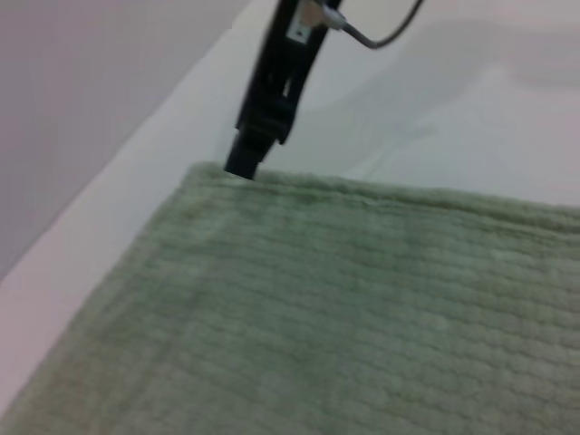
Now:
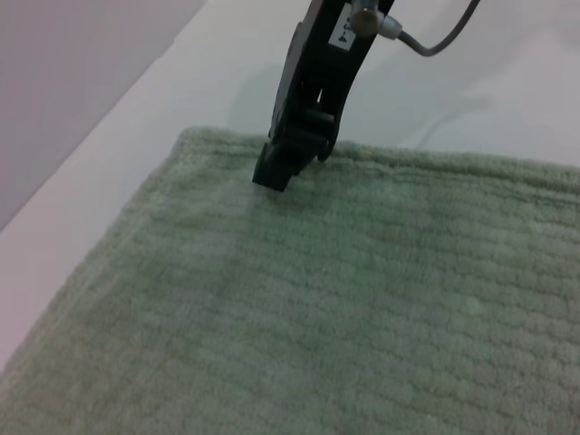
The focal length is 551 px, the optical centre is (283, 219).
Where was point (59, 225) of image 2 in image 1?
[78, 251]
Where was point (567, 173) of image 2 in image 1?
[525, 207]
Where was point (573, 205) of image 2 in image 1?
[529, 235]
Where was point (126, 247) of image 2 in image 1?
[138, 271]
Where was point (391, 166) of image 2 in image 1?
[374, 199]
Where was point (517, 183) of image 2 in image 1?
[481, 216]
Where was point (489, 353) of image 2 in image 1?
[453, 364]
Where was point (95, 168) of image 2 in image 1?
[111, 198]
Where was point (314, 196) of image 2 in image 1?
[306, 225]
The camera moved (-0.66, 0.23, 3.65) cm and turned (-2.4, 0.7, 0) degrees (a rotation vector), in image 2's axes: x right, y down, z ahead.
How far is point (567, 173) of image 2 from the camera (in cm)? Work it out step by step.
Match in image 1: (525, 207)
Lens distortion: small
With the camera's turn undone = (525, 207) rotated by (2.4, -0.7, 0) degrees = (517, 184)
Parallax in x = 517 - 567 = -50 px
Pixels from centre = 517 - 283 = 234 px
Depth = (focal length * move right - pixels from centre * move ahead) / parallax = (551 * (-0.66) - 234 * 3.65) / (-50) = (-363.66 - 854.1) / (-50) = -1217.76 / (-50) = 24.4 cm
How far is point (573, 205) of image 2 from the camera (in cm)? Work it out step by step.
Match in image 1: (529, 235)
Lens distortion: small
With the camera's turn undone = (529, 235) rotated by (2.4, -0.7, 0) degrees = (521, 212)
Parallax in x = 521 - 573 = -52 px
Pixels from centre = 521 - 283 = 238 px
Depth = (focal length * move right - pixels from centre * move ahead) / parallax = (551 * (-0.66) - 238 * 3.65) / (-52) = (-363.66 - 868.7) / (-52) = -1232.36 / (-52) = 23.7 cm
